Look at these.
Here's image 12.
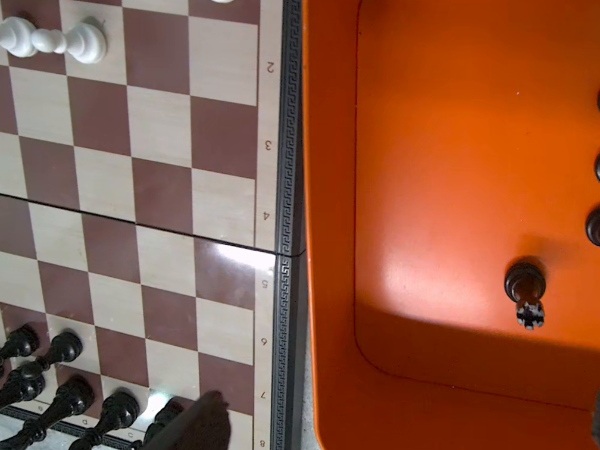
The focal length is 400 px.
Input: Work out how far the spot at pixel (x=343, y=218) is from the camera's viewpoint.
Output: 171 mm
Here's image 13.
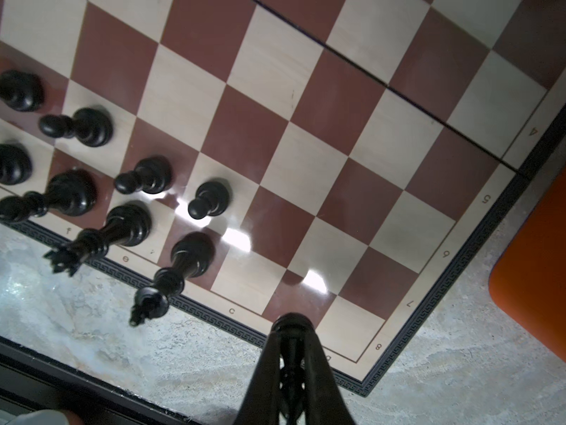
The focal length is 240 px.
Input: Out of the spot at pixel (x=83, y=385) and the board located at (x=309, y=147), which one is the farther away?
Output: the spot at pixel (x=83, y=385)
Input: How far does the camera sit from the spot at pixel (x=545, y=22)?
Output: 92 mm
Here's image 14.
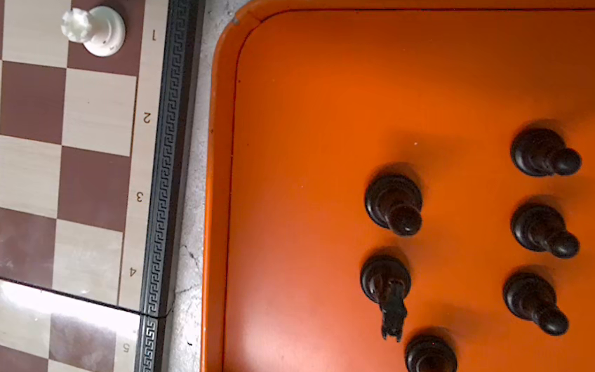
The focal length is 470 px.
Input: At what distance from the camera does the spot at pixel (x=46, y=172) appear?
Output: 185 mm
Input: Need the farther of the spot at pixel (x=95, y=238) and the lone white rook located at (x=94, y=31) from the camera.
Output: the spot at pixel (x=95, y=238)
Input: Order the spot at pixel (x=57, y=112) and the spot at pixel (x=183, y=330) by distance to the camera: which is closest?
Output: the spot at pixel (x=57, y=112)
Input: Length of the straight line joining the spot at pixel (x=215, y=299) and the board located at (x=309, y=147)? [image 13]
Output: 90 mm
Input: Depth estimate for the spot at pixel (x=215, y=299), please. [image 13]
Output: 133 mm
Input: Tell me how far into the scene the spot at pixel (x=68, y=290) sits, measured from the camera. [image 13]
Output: 157 mm
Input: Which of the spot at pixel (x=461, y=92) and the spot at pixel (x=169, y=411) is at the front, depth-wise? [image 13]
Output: the spot at pixel (x=461, y=92)
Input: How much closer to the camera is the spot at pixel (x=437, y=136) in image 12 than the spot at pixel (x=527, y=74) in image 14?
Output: 27 mm
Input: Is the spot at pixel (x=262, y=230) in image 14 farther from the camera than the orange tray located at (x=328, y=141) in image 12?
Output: yes
